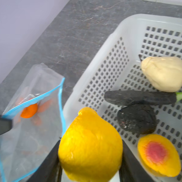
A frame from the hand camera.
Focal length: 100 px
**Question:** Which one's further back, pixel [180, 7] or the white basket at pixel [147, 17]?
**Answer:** pixel [180, 7]

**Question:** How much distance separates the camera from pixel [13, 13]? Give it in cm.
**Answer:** 43.6 centimeters

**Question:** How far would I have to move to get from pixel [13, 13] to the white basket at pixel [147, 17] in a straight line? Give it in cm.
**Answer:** 54.3 centimeters

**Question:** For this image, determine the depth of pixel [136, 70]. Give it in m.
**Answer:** 0.279 meters

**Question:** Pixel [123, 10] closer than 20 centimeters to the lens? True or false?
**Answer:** false

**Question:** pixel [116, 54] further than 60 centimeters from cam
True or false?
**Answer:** false

